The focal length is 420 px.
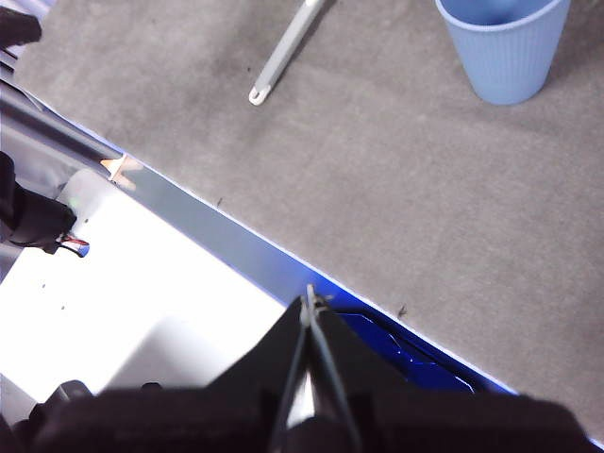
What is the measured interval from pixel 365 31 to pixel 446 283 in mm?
259

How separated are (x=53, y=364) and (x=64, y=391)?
0.058m

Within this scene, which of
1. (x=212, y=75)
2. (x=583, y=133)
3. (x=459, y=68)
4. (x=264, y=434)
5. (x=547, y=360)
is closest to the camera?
(x=264, y=434)

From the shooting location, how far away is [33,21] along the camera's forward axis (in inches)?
14.18

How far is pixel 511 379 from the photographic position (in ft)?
0.944

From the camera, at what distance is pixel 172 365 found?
41.4 centimetres

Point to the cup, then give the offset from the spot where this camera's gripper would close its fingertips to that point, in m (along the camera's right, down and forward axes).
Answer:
(506, 45), offset (0.121, -0.136, 0.129)

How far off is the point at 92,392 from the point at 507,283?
0.403 m

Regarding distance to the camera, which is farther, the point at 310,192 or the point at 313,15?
the point at 313,15

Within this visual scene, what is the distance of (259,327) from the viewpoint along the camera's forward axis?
38.8 cm

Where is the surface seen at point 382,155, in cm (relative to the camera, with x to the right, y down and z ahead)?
(6.4, -6.2, 37.4)

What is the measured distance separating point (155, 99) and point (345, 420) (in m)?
0.518

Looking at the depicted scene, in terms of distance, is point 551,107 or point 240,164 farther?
point 240,164

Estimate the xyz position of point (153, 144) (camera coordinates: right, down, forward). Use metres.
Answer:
(-0.182, -0.094, 0.498)

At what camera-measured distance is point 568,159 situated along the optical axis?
1.020 ft

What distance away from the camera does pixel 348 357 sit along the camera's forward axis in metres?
0.092

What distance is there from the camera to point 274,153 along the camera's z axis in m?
0.423

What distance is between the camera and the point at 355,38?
422 mm
